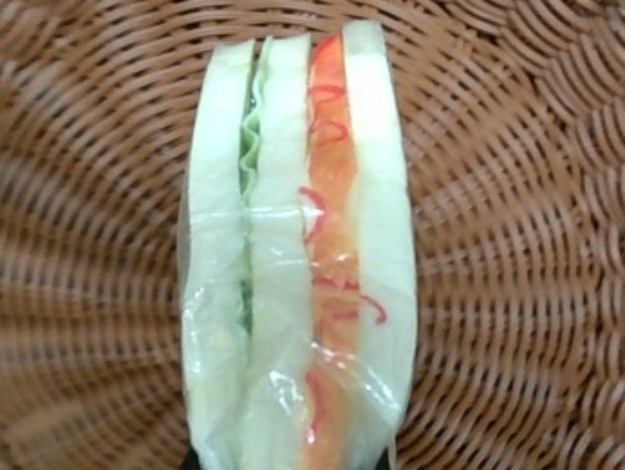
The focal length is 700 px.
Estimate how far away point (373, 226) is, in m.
0.146
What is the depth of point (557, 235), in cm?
22.6
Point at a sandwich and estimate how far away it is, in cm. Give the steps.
Position in the image: (302, 319)
Edges: (183, 331), (416, 331)
Span in the image = 416 - 183 = 233 px
Real span ≈ 4.7 cm
Distance from the camera = focal length · real span / span in the image = 700 · 4.7 / 233 = 14.1 cm
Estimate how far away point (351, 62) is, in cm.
16.5
